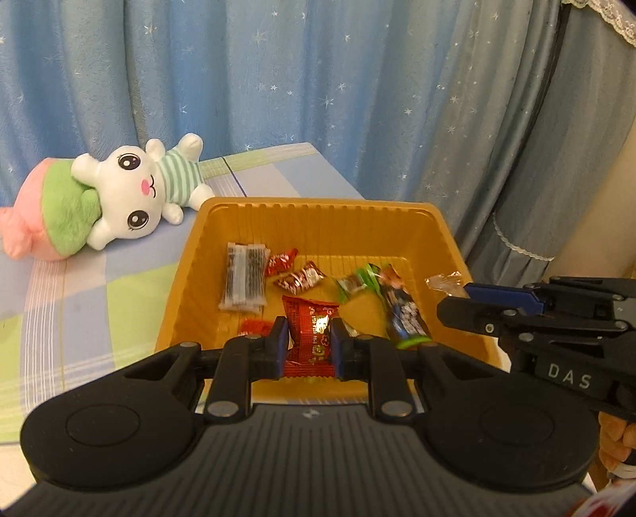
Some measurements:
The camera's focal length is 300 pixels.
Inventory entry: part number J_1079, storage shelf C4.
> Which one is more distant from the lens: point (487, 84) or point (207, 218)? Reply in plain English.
Between point (487, 84) and point (207, 218), the object deeper in the scene is point (487, 84).
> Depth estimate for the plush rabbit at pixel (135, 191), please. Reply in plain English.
The camera sees the plush rabbit at pixel (135, 191) at a depth of 12.4 in.
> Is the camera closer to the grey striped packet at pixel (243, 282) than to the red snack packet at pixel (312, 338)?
No
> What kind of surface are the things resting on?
A table with a checked cloth
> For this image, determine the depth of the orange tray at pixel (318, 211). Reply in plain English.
Along the camera's viewing axis, the orange tray at pixel (318, 211) is 12.8 in out.
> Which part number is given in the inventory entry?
The part number given is J_1079.
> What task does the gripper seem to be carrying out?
It seems to be picking up or placing a small packet at the container of snacks.
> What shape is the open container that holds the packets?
It is roughly rectangular with rounded corners.
